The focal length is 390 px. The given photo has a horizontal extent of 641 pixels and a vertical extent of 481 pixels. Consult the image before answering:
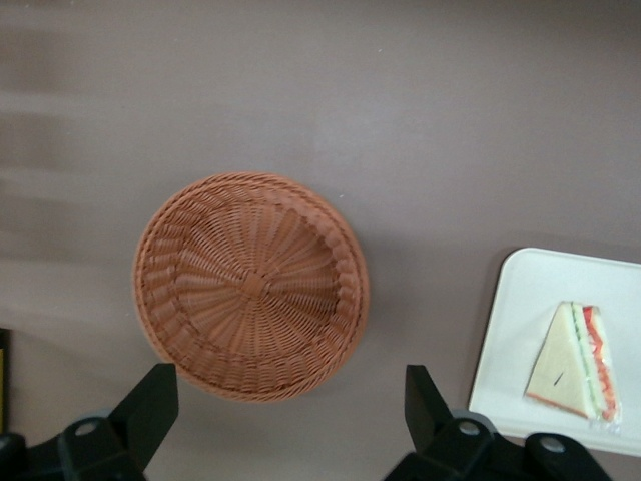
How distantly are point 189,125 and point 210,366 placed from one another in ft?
1.040

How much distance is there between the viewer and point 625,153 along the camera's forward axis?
1.575ft

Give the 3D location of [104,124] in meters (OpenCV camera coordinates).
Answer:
(-0.286, -0.158, 0.505)

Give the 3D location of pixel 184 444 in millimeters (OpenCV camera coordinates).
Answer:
(-208, 299, 581)

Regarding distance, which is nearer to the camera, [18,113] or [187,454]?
[18,113]

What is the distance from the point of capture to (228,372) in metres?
0.520

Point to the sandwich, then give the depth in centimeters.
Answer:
[575,363], 46.1 centimeters

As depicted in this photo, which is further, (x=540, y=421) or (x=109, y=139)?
(x=540, y=421)

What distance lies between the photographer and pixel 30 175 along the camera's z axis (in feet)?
1.712

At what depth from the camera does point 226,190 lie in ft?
1.540

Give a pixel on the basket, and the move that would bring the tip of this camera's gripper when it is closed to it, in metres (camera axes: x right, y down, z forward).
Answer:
(250, 286), offset (-0.084, 0.001, 0.352)

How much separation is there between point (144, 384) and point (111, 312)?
1.599 feet

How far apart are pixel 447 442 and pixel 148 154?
51.5 centimetres

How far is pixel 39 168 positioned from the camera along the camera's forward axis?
1.705ft

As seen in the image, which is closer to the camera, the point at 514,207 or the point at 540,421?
the point at 514,207

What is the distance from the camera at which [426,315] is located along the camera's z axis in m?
0.528

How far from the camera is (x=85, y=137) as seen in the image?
50.9 cm

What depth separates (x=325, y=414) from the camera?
561 millimetres

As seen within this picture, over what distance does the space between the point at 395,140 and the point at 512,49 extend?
174 millimetres
